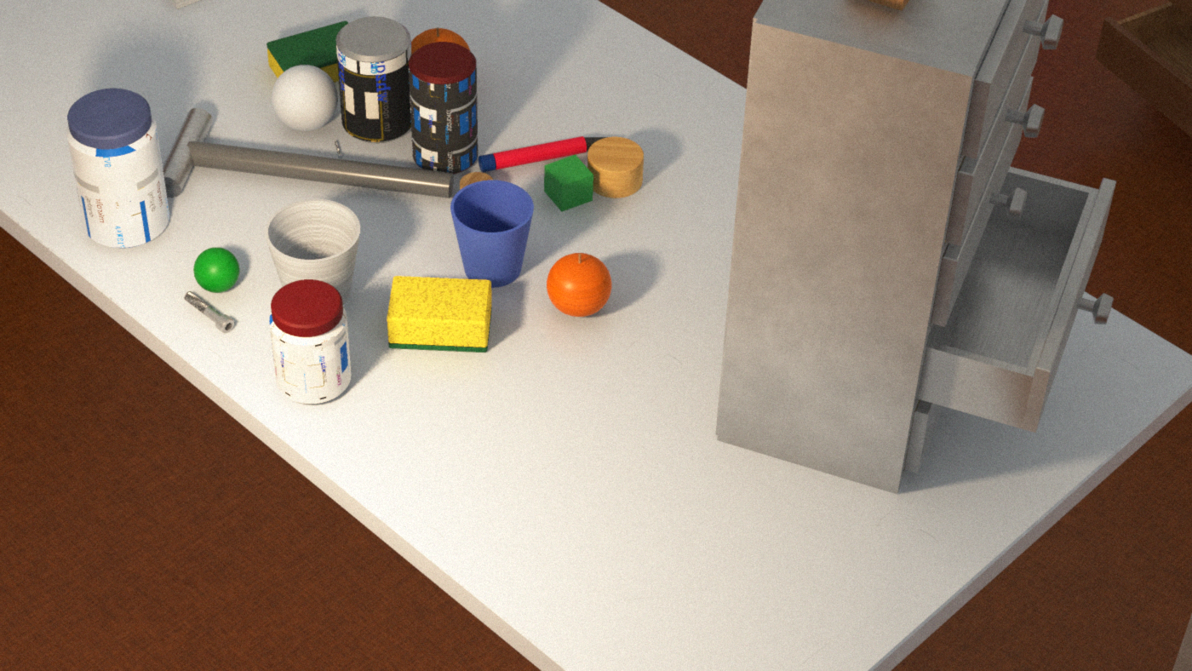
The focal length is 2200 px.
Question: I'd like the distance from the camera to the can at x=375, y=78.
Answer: It's about 2.18m away.

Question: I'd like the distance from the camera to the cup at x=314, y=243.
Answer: The cup at x=314, y=243 sits about 2.08m away.

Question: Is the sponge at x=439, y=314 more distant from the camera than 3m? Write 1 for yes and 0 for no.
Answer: 0

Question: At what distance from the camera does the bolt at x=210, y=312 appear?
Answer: 2.04m, roughly.

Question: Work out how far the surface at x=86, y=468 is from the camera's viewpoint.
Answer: It's roughly 2.87m from the lens.

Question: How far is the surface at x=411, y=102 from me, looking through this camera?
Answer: 2.16m.

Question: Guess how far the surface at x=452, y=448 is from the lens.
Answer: Approximately 1.94m.

